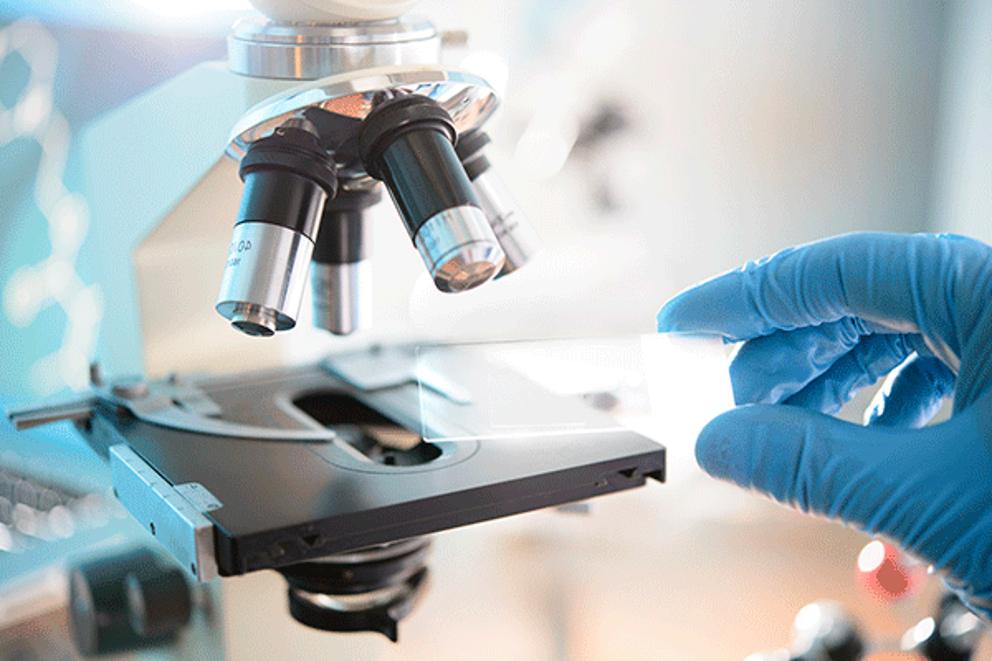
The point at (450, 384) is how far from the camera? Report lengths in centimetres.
33.0 centimetres.

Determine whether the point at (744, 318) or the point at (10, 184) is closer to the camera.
The point at (744, 318).

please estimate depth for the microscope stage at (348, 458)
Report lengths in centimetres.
31.3 centimetres.

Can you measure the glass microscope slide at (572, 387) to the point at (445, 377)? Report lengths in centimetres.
3.1 centimetres.

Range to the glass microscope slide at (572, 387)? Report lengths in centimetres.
32.7 centimetres.

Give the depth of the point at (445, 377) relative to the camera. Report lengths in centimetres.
32.8 centimetres.

